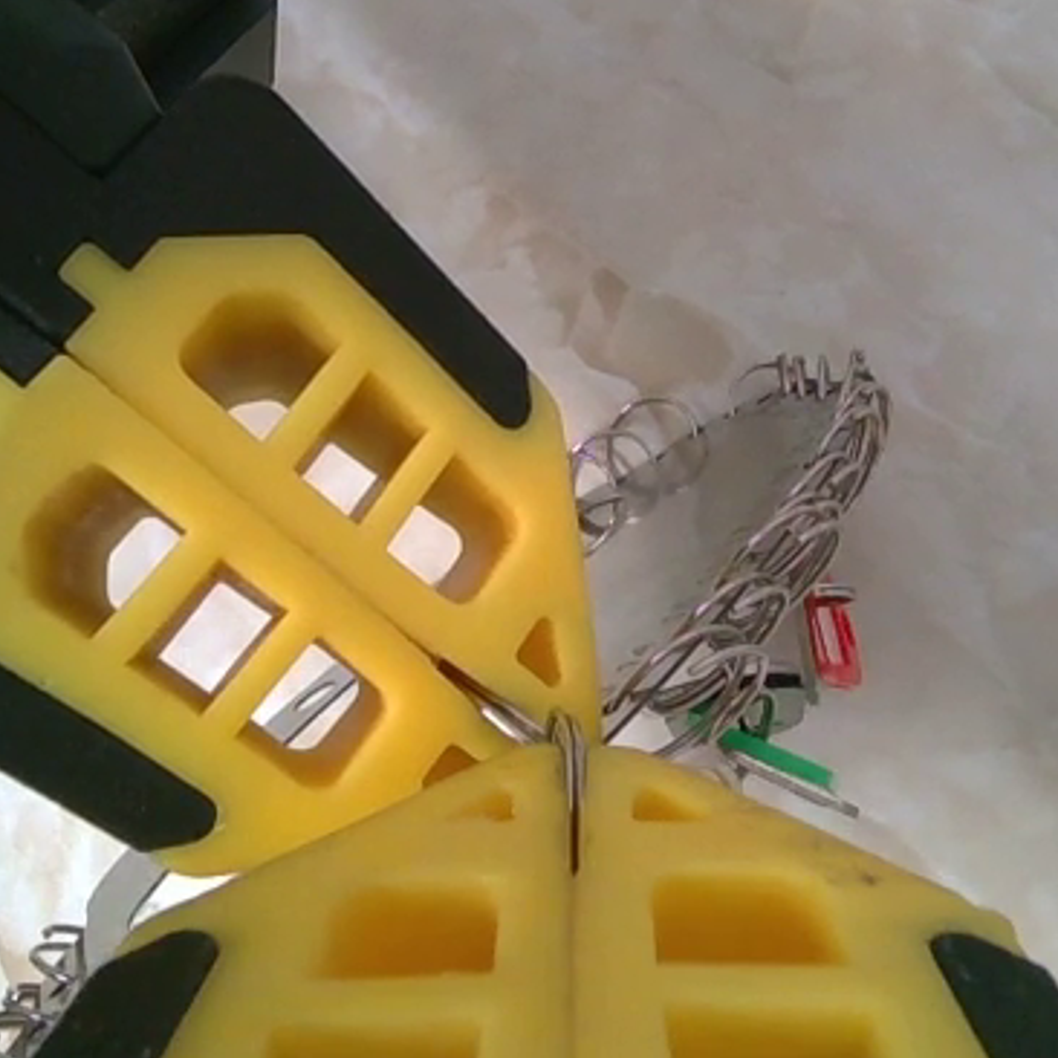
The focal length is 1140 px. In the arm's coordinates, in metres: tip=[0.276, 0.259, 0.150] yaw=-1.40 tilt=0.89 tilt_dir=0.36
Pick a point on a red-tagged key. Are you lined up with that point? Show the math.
Red-tagged key: pixel (828, 637)
Spot straight below the gripper: (743, 850)
Offset right in the picture ~ 0.020 m
Offset up in the picture ~ 0.038 m
Picture right, in the arm's axes = (cos(yaw), sin(yaw)) = (cos(-1.40), sin(-1.40)) = (0.170, -0.985)
Picture up, in the arm's axes = (-sin(yaw), cos(yaw)) = (0.985, 0.170)
Move = offset right * picture right + offset up * picture up = 0.020 * (0.170, -0.985) + 0.038 * (0.985, 0.170) = (0.041, -0.013) m
Goal = tip + move = (0.276, 0.259) + (0.041, -0.013) = (0.317, 0.246) m
Length of the move = sqrt(0.041**2 + (-0.013)**2) = 0.043 m
Lined up (within 0.02 m)? 0.043 >= 0.02, so no
